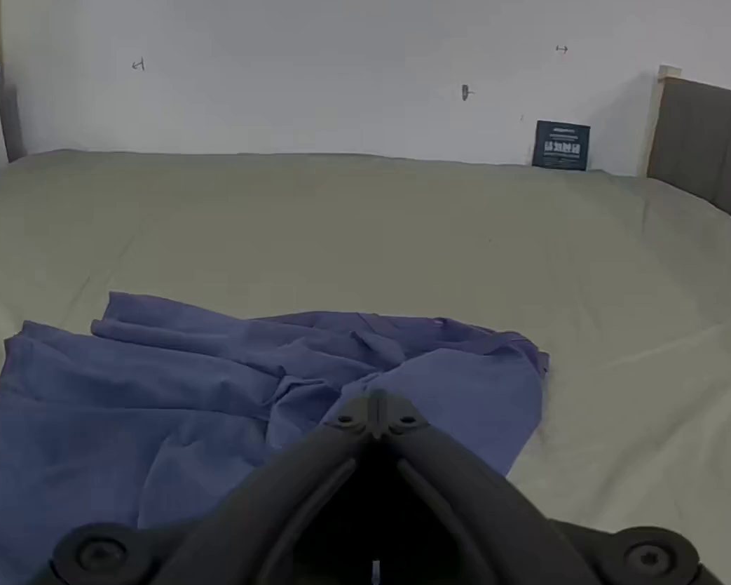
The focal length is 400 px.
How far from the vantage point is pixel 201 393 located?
30.5 centimetres

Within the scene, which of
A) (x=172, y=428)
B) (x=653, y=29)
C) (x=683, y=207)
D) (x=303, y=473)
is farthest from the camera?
(x=653, y=29)

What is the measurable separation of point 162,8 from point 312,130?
59.5cm

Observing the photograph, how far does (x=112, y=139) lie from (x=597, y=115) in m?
1.53

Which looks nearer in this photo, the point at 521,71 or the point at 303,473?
the point at 303,473

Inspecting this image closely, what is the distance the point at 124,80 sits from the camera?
0.97 metres

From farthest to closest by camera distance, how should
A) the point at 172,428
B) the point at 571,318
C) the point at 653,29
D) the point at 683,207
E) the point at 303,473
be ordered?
the point at 653,29 → the point at 683,207 → the point at 571,318 → the point at 172,428 → the point at 303,473

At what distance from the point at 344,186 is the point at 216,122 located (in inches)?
21.45

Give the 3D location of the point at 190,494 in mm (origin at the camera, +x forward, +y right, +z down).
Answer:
(239, -118, 142)

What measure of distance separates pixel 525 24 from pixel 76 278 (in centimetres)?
114.2

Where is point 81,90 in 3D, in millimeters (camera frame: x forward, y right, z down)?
(986, -961, -617)

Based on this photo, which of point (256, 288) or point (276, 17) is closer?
point (256, 288)

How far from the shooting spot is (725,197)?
0.62m

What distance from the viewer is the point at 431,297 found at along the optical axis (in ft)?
1.54

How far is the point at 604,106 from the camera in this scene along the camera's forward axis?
3.061 feet

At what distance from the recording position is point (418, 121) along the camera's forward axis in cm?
100.7

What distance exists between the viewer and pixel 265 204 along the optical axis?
0.69m

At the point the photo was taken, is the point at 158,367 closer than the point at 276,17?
Yes

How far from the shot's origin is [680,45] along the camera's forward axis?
785mm

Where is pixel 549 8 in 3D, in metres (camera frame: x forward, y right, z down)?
(0.798, 0.498, -0.742)

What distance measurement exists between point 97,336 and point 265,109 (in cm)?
85.3

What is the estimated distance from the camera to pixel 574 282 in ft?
1.61

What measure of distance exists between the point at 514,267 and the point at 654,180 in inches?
28.68
